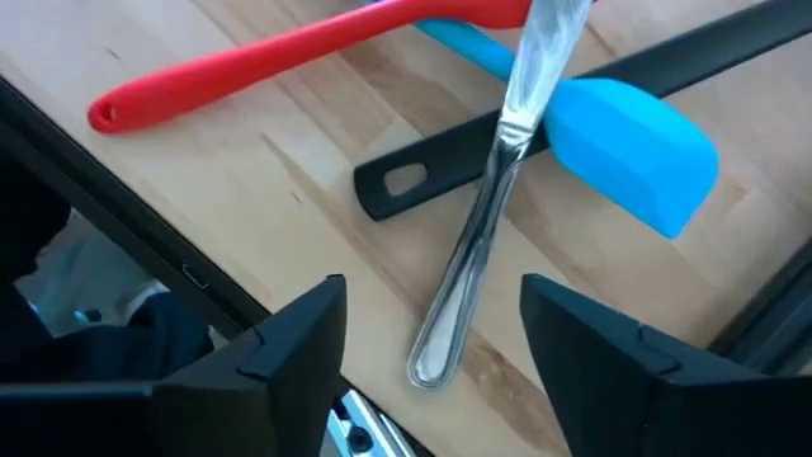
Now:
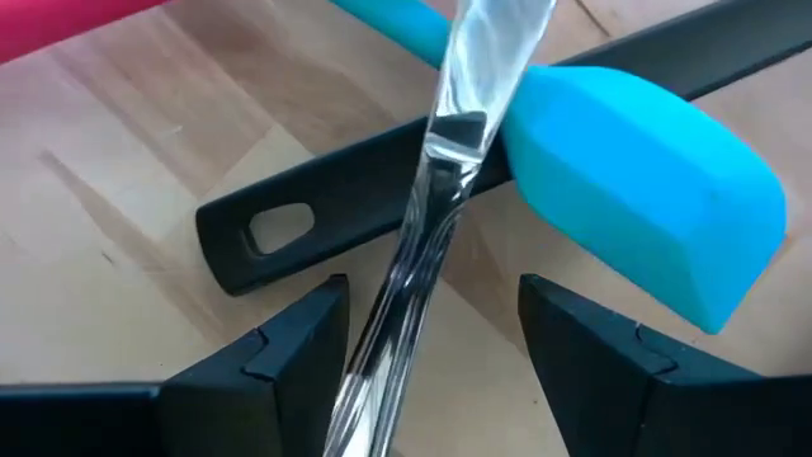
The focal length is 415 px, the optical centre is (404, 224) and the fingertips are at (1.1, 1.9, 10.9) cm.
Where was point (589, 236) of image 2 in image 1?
[595, 179]
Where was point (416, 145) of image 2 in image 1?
[493, 127]
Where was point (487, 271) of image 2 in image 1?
[530, 207]
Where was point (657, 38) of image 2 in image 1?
[641, 57]
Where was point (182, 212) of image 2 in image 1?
[341, 171]
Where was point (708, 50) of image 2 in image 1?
[672, 65]
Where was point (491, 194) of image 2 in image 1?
[537, 156]
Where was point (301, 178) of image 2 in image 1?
[419, 148]
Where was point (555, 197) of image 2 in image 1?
[576, 153]
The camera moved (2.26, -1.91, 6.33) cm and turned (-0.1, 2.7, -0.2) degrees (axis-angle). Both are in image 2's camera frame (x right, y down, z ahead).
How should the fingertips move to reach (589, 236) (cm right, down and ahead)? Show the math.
Same point in image 1: (595, 179)
Lens distortion: small
With the camera's turn undone = (595, 179) rotated by (0.1, -2.7, 0.2) degrees = (572, 180)
Shift in y = 180 − 236 = -56 px
Pixels from centre = 180 − 224 = -44 px
Depth = (focal length × move down − pixels from centre × move ahead) / shift = (415 × (-1.91) − (-44) × 6.33) / (-56) = (-792.65 − (-278.52)) / (-56) = -514.13 / (-56) = 9.2 cm
Right of the camera = (x − centre x) × depth / focal length = (589 − 404) × 9.2 / 415 = 4.1 cm
Down from the camera = (y − centre y) × depth / focal length = (236 − 224) × 9.2 / 415 = 0.3 cm
From the fingertips = (right, down, depth) − fingertips = (4.1, 0.3, 9.2) − (1.1, 1.9, 10.9) = (3.0, -1.6, -1.7) cm
Between the fingers? no
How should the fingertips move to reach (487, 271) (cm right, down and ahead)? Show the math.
Same point in image 1: (530, 207)
Lens distortion: small
With the camera's turn undone = (530, 207) rotated by (0.1, -2.7, 0.2) degrees = (509, 207)
Shift in y = 207 − 271 = -64 px
Pixels from centre = 207 − 224 = -17 px
Depth = (focal length × move down − pixels from centre × move ahead) / shift = (415 × (-1.91) − (-17) × 6.33) / (-64) = (-792.65 − (-107.61)) / (-64) = -685.04 / (-64) = 10.7 cm
Right of the camera = (x − centre x) × depth / focal length = (487 − 404) × 10.7 / 415 = 2.1 cm
Down from the camera = (y − centre y) × depth / focal length = (271 − 224) × 10.7 / 415 = 1.2 cm
From the fingertips = (right, down, depth) − fingertips = (2.1, 1.2, 10.7) − (1.1, 1.9, 10.9) = (1.0, -0.7, -0.2) cm
Between the fingers? yes
